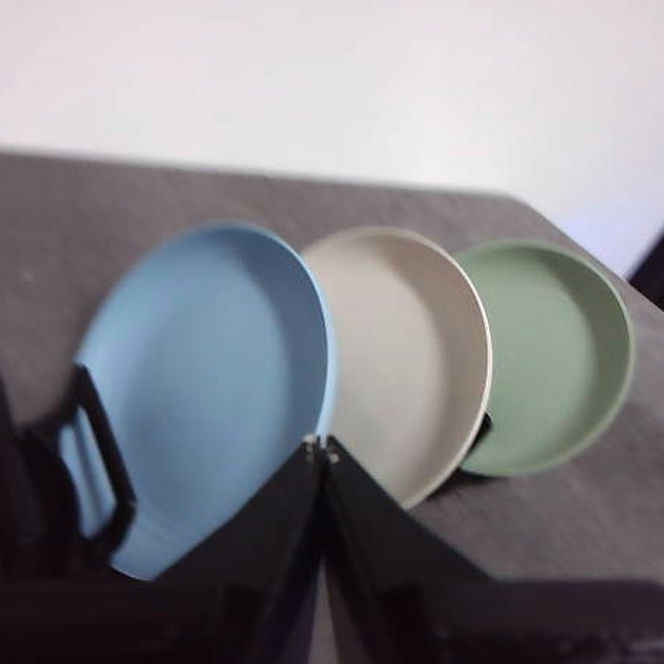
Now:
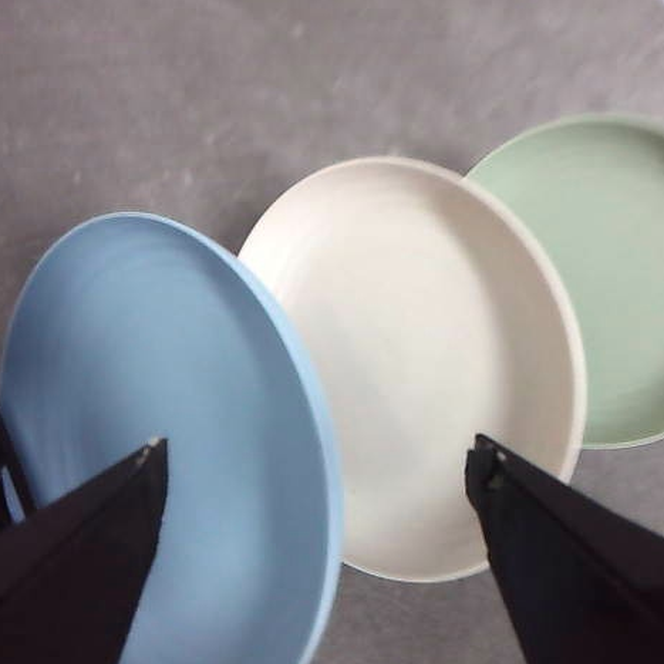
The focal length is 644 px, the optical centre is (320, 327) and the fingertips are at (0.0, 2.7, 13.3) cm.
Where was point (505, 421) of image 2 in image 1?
[444, 403]
